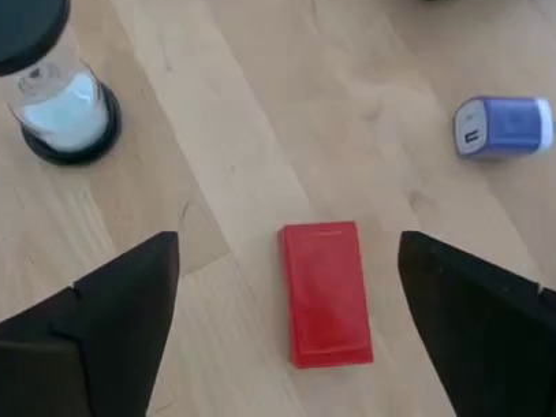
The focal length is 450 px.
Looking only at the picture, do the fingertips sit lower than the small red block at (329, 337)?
No.

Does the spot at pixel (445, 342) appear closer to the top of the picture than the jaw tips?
No.

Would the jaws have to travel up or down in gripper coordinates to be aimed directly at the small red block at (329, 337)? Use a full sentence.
For pointing at the small red block at (329, 337), the required vertical shift in the end effector's frame is down.

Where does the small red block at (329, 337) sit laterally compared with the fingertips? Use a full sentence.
The lateral offset of the small red block at (329, 337) from the gripper fingertips is 2.6 cm right.

